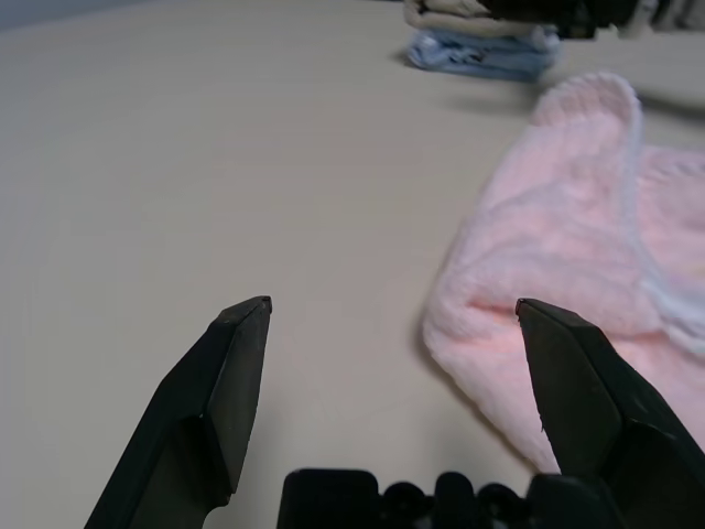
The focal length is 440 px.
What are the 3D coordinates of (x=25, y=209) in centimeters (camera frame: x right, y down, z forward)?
(-22.1, -4.0, 29.0)

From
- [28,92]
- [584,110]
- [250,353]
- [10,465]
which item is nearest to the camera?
[250,353]

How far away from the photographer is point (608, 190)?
255 millimetres

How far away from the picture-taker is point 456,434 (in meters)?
0.165

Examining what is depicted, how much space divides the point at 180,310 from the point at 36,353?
6.5 cm

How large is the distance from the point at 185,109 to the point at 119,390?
0.321 metres

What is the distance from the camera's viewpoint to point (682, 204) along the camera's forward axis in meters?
0.280

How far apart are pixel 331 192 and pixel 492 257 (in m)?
0.138

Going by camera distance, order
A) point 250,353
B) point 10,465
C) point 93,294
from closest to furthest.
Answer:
point 250,353 → point 10,465 → point 93,294

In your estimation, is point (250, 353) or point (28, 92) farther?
point (28, 92)

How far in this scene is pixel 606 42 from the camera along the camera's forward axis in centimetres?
56.9

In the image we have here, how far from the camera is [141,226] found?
0.892ft

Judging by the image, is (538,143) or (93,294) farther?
(538,143)

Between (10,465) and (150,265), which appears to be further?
(150,265)

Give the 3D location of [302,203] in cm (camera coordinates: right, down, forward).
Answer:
(-3.3, -4.3, 28.7)

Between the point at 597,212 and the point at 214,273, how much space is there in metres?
0.218

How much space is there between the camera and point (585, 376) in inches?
3.31

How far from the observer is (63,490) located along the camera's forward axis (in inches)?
6.01

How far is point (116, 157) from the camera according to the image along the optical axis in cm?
34.6

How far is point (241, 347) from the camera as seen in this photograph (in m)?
0.097

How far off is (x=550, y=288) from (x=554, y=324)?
89 mm

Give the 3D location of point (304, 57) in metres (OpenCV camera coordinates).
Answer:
(-0.061, -0.267, 0.544)

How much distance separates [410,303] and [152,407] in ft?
0.511
